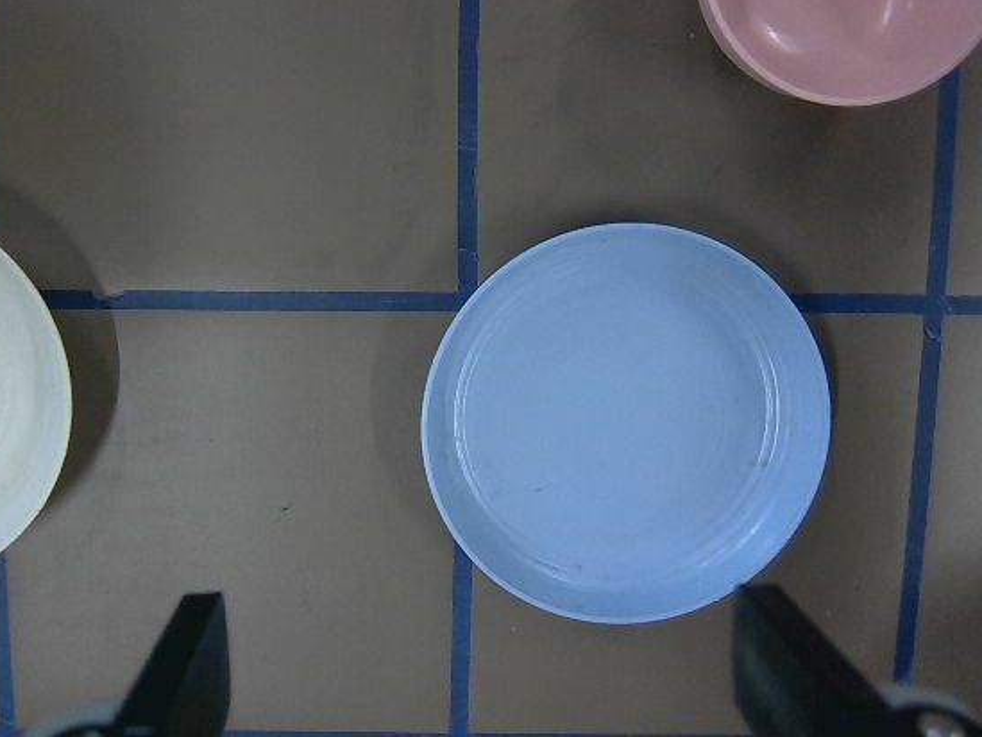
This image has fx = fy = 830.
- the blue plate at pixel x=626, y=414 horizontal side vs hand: Right
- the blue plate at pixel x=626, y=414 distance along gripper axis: 265 mm
